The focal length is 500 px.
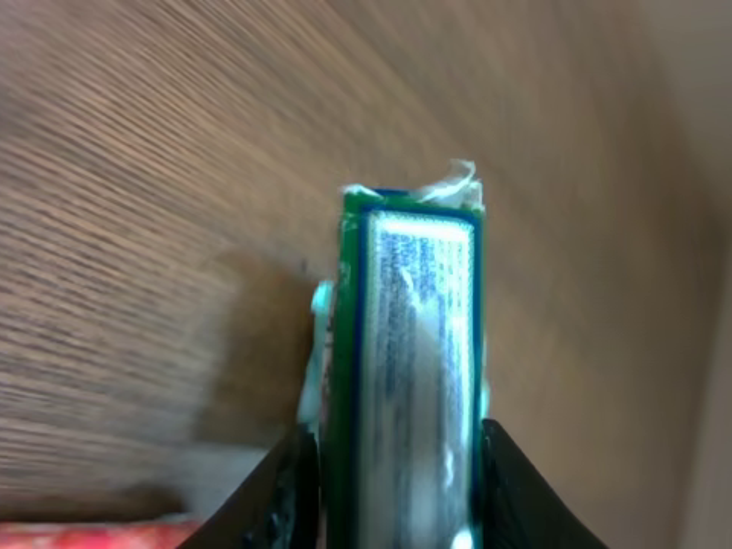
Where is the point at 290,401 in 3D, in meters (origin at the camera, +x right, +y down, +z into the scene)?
(-0.029, 0.050, 0.198)

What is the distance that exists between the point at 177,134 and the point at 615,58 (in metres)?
0.38

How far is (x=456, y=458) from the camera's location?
0.233 feet

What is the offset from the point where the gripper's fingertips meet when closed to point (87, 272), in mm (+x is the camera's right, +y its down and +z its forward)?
(-85, -34, 52)

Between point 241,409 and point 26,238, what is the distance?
3.45 inches

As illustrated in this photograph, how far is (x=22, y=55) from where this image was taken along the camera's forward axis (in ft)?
0.44

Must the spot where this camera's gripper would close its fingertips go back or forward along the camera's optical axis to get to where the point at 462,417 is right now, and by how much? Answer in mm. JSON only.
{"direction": "back", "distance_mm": 23}

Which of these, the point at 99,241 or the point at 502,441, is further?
the point at 99,241

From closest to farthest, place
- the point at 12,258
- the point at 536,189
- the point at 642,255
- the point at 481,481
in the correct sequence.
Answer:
the point at 481,481 → the point at 12,258 → the point at 536,189 → the point at 642,255

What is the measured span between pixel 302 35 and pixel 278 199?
0.210 feet

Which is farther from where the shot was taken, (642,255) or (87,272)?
(642,255)

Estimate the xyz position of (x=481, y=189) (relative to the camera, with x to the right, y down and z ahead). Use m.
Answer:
(0.066, -0.048, 0.279)

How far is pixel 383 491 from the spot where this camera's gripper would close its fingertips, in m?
0.03

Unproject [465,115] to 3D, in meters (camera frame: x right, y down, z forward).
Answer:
(0.054, -0.086, 0.264)

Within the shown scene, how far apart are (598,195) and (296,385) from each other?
1.027 feet

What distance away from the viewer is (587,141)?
1.226 feet

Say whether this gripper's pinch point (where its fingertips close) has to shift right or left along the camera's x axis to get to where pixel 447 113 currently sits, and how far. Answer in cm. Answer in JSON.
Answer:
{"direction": "right", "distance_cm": 3.7}

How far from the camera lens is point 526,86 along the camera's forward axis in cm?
30.5

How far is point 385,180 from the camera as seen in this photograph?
22.7 cm

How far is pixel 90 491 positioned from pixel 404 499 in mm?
124

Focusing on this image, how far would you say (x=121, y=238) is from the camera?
0.15 metres

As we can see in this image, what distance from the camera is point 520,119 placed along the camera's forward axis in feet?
0.99

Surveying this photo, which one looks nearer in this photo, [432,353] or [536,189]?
[432,353]

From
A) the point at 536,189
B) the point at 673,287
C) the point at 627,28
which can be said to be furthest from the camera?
the point at 673,287

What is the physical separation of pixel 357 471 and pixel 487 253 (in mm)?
232

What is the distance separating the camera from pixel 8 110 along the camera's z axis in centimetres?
13.3

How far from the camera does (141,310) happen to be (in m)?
0.16
